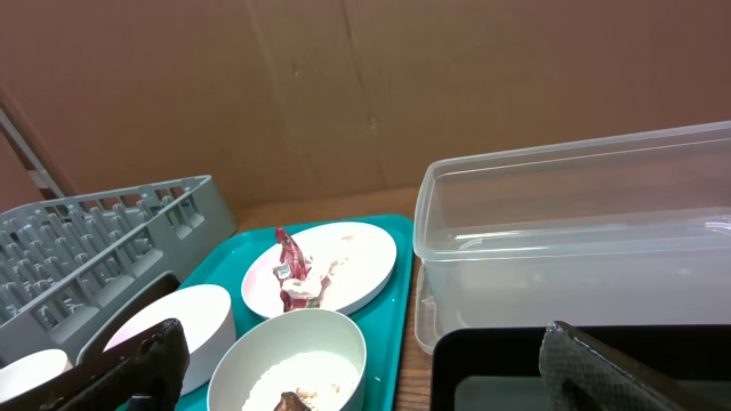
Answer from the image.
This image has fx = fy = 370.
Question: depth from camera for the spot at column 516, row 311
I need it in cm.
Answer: 29.6 centimetres, roughly.

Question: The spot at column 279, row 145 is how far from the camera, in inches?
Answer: 26.2 inches or so.

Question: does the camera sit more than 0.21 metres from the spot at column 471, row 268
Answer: yes

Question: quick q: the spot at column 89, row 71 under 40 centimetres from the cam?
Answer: no

